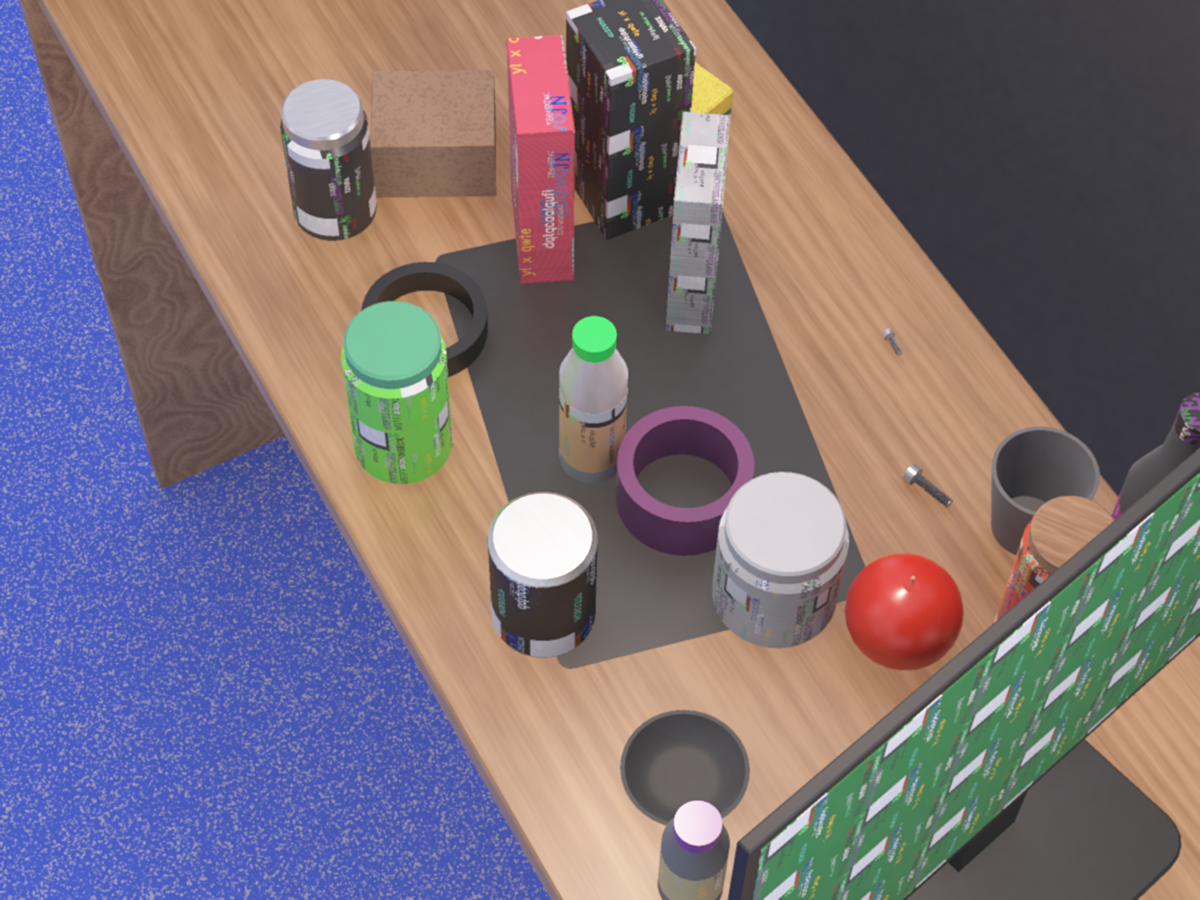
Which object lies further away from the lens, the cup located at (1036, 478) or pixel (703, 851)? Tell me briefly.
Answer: It's the cup located at (1036, 478).
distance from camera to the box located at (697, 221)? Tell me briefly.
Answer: Its depth is about 1.63 metres.
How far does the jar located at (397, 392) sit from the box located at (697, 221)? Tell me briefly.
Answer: About 0.25 metres apart.
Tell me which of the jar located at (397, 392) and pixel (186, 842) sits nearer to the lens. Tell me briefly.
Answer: The closer one is the jar located at (397, 392).
